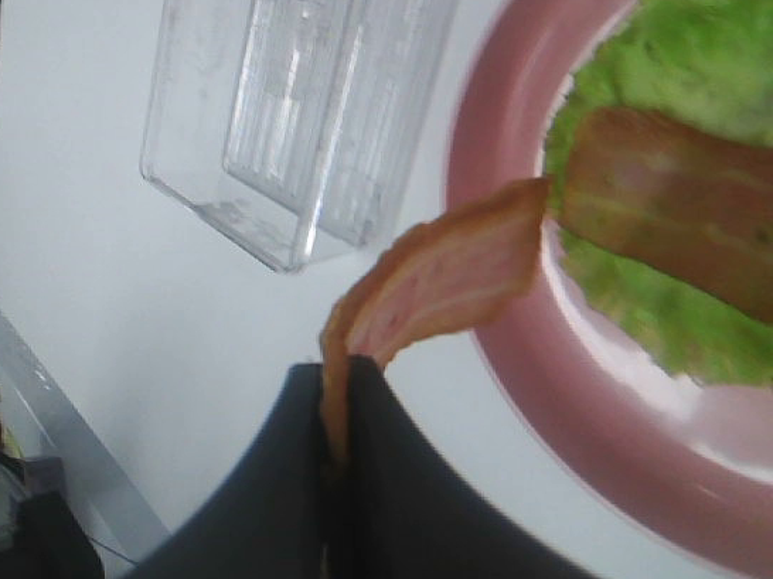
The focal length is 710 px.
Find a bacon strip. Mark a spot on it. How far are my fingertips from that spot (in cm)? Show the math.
Where the fingertips would meet: at (322, 412), depth: about 12.0 cm
Bacon strip: at (670, 196), depth: about 21.5 cm
Ahead = object depth - fingertip depth = 21.5 - 12.0 = 9.5 cm
Right of the fingertips: about 10.5 cm
Down from the fingertips: about -4.1 cm
Distance = sqrt(ahead^2 + right^2 + down^2) = sqrt(9.5^2 + 10.5^2 + (-4.1)^2) = 14.7 cm
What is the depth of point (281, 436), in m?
0.091
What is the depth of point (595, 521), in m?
0.264
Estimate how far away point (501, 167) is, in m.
0.271
